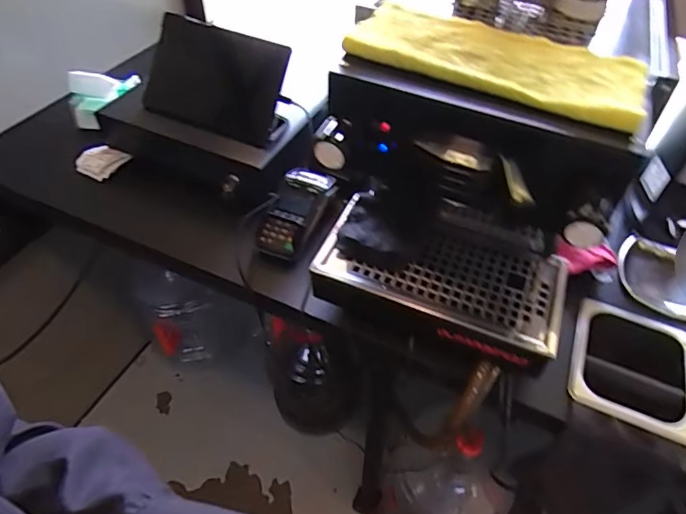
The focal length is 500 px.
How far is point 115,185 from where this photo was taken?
0.913 m

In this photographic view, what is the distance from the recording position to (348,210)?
739 millimetres

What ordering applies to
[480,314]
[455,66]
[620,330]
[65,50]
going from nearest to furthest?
[455,66], [480,314], [620,330], [65,50]

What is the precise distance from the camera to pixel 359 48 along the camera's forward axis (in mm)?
477

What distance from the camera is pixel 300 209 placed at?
2.668 feet

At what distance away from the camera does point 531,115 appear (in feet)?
1.411

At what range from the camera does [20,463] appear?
0.357 metres

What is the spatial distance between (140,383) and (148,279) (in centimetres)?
49.1

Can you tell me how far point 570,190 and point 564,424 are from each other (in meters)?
0.339

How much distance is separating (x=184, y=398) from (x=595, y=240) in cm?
152.9

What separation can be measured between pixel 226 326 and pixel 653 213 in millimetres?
1188

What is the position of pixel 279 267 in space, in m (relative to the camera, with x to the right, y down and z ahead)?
(-0.100, 0.014, 0.806)

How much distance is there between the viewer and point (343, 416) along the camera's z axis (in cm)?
147.3

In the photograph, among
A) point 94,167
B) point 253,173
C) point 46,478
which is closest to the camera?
point 46,478

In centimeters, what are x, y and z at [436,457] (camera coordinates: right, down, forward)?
(19.7, 41.6, 106.2)

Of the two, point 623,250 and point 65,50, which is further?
point 65,50

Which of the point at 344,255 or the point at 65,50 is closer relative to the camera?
the point at 344,255

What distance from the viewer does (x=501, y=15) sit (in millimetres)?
593

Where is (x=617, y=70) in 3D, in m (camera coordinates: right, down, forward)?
(0.286, -0.195, 0.483)

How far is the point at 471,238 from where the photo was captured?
2.322 feet

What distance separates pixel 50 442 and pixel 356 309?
41.8 centimetres

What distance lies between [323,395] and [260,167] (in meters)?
0.853

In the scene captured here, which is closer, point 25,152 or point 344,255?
point 344,255
